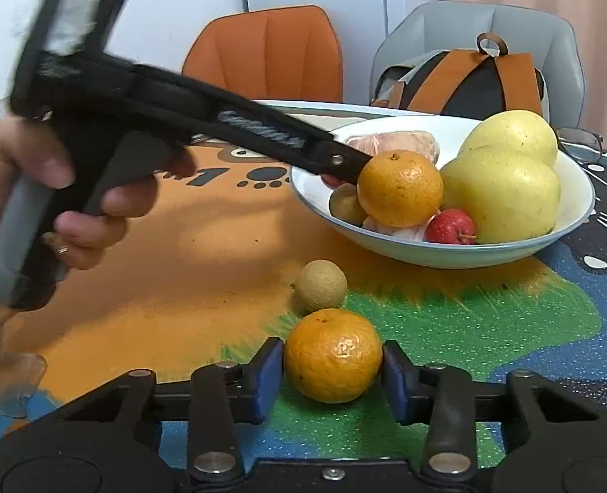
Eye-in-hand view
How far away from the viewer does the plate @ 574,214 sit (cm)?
18.9 centimetres.
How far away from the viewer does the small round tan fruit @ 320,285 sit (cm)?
19.0 centimetres.
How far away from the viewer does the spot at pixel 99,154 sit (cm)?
15.1 centimetres.
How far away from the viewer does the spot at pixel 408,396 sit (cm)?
9.6 centimetres.
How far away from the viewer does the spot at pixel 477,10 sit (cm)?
72.2 centimetres.
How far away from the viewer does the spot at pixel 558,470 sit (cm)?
4.5 centimetres.
